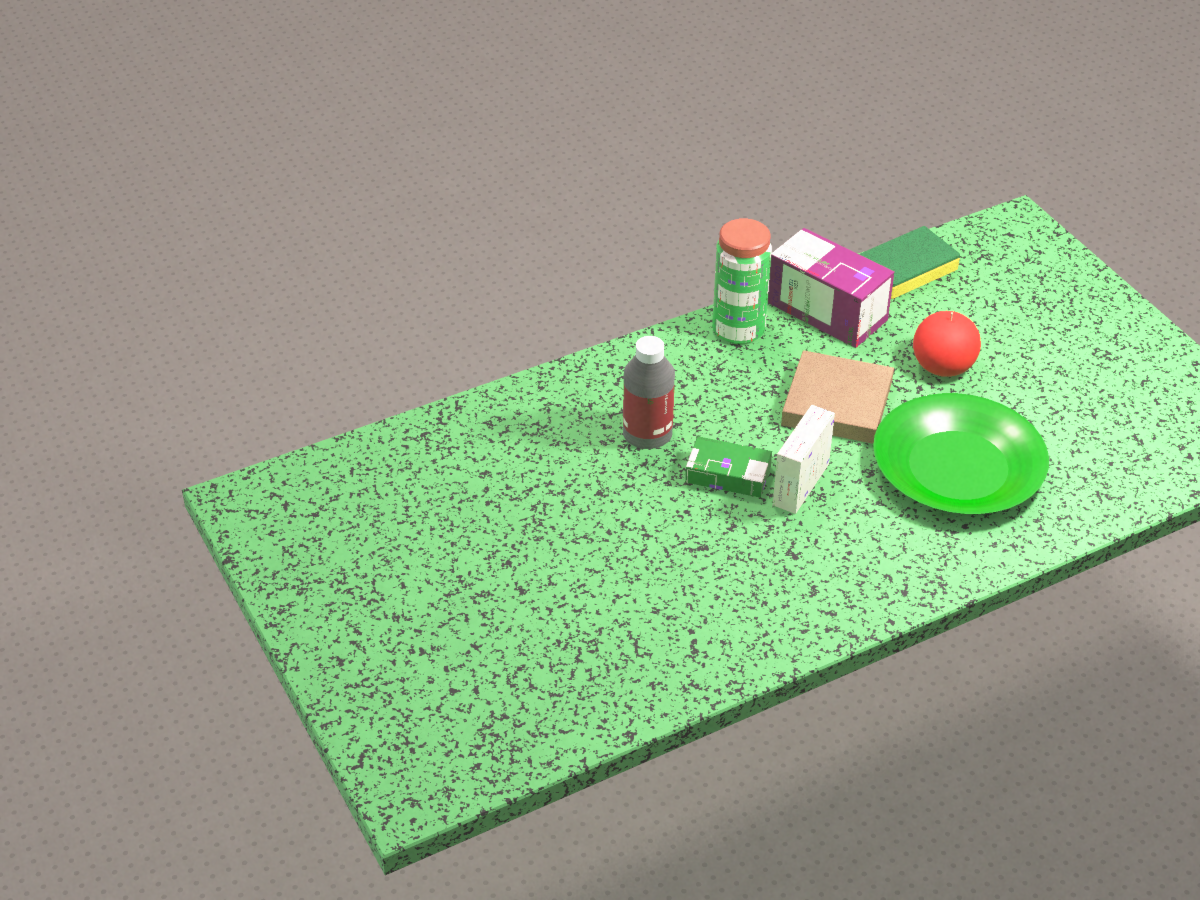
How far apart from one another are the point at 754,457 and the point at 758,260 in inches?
9.26

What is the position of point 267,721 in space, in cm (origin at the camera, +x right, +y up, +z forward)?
(-47.6, -38.9, 284.5)

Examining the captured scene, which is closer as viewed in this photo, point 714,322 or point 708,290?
point 714,322

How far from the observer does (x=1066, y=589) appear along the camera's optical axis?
9.952 ft

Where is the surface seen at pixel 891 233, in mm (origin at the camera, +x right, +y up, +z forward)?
(539, 400, 3671)

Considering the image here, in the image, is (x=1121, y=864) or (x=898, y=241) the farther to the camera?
(x=1121, y=864)

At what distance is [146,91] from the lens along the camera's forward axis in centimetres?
400.0

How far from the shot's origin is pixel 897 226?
3687 millimetres

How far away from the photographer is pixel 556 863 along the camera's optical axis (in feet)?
8.768

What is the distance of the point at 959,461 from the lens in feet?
7.053

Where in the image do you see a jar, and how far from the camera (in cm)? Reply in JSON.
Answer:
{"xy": [741, 281], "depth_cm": 222.4}

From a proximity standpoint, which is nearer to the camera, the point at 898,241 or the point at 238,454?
the point at 898,241

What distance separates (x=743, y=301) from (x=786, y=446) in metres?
0.248

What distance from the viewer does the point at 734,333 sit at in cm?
227.8

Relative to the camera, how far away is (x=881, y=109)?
3.962 metres

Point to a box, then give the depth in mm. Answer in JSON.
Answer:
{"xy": [803, 459], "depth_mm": 2049}

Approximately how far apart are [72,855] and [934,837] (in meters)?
1.167

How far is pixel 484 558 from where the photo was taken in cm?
205.0

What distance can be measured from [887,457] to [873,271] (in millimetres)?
254
